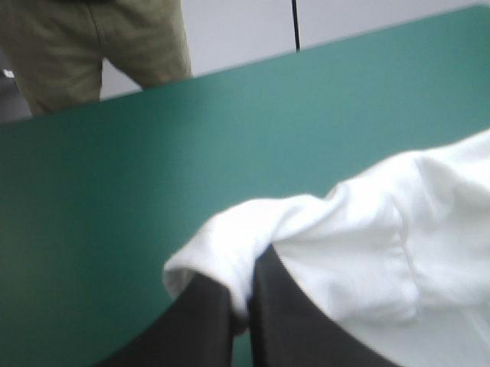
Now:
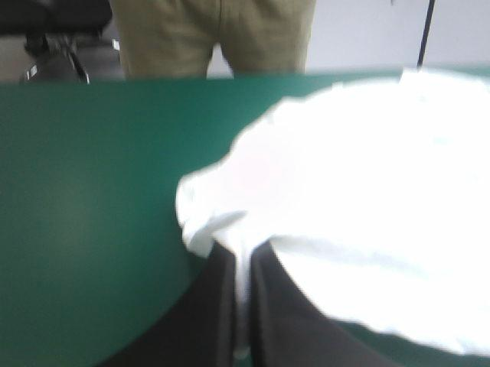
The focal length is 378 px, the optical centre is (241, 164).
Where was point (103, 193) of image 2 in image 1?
[51, 212]
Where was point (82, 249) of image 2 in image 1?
[47, 258]
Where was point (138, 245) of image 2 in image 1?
[91, 243]
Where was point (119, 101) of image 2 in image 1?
[42, 137]
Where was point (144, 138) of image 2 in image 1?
[72, 162]
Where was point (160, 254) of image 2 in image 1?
[109, 244]
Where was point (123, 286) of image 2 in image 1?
[87, 274]
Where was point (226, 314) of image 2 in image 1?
on the gripper
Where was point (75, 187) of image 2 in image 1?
[26, 215]
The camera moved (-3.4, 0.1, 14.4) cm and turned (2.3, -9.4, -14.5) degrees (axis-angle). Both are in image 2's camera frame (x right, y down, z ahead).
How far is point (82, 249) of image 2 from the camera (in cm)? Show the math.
Same point in image 1: (47, 258)
Lens distortion: small
Corrected for the turn = (47, 258) rotated by (-2.3, 9.4, 14.5) degrees = (101, 226)
Parallax in y = 226 - 249 = -23 px
Pixels from centre = 226 - 164 = 62 px
Depth = (focal length * move down - pixels from centre * move ahead) / parallax = (378 * 0.1 - 62 * 14.4) / (-23) = (37.8 - 892.8) / (-23) = -855 / (-23) = 37.2 cm
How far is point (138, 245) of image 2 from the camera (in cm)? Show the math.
Same point in image 1: (91, 243)
Lens distortion: small
Corrected for the turn = (91, 243) rotated by (-2.3, 9.4, 14.5) degrees = (142, 223)
Parallax in y = 223 - 245 = -22 px
Pixels from centre = 223 - 164 = 59 px
Depth = (focal length * move down - pixels from centre * move ahead) / parallax = (378 * 0.1 - 59 * 14.4) / (-22) = (37.8 - 849.6) / (-22) = -811.8 / (-22) = 36.9 cm
